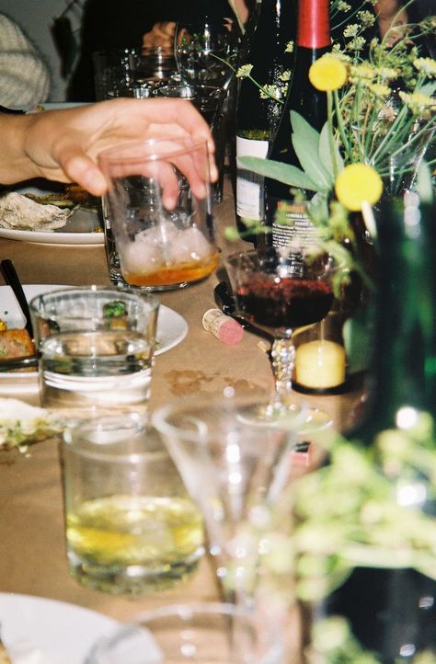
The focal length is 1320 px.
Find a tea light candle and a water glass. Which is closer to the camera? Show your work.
Tea light candle: at (320, 364), depth ≈ 100.2 cm
Water glass: at (126, 508), depth ≈ 75.3 cm
Depths: 75.3 < 100.2
Closer: water glass
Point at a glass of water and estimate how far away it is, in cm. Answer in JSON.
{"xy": [95, 349], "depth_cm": 93.2}
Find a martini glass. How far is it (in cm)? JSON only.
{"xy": [229, 476], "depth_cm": 70.3}
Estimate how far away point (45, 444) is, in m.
0.926
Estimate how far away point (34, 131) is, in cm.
123.8
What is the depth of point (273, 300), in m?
0.966
